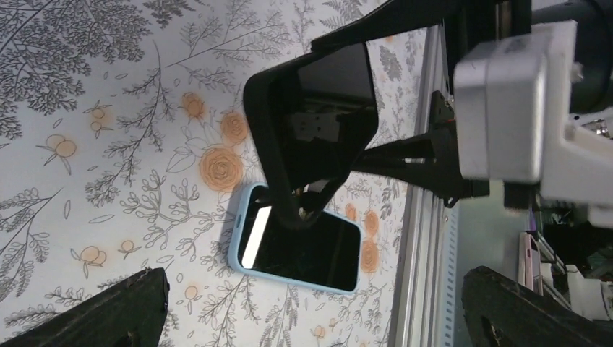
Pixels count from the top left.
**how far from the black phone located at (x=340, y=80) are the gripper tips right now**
It measures 13.5 centimeters.

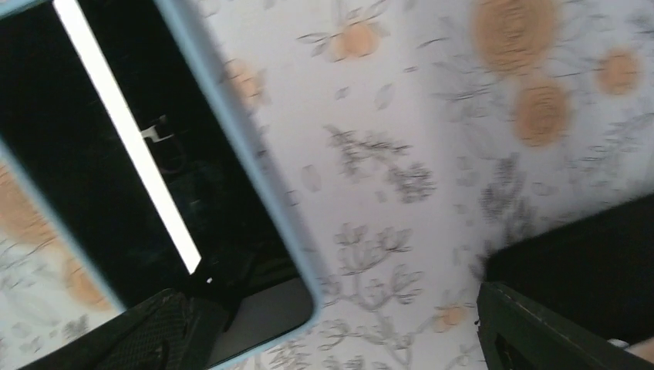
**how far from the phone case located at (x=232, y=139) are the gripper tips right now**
It measures 7.6 centimeters.

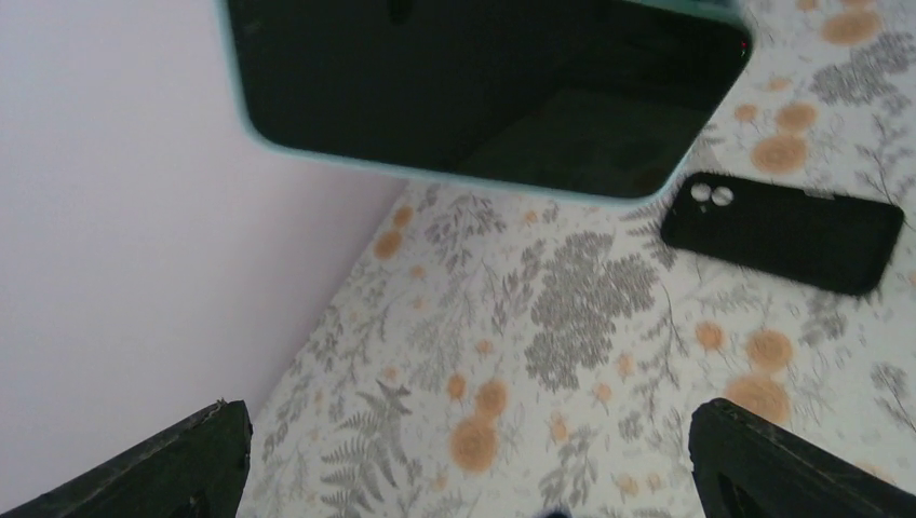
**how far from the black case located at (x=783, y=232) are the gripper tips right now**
It measures 37.1 centimeters.

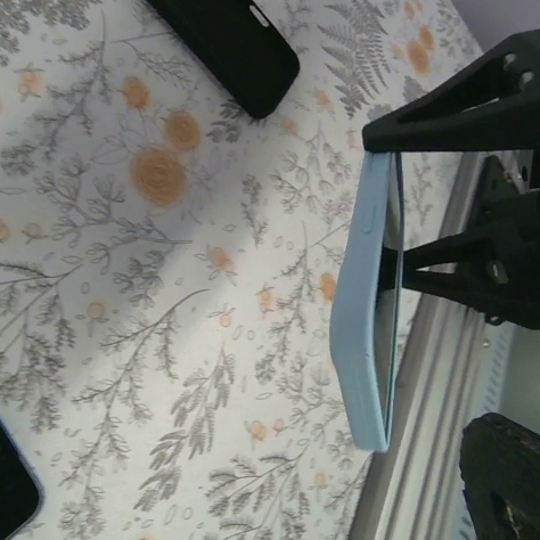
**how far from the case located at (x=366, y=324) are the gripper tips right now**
It measures 7.3 centimeters.

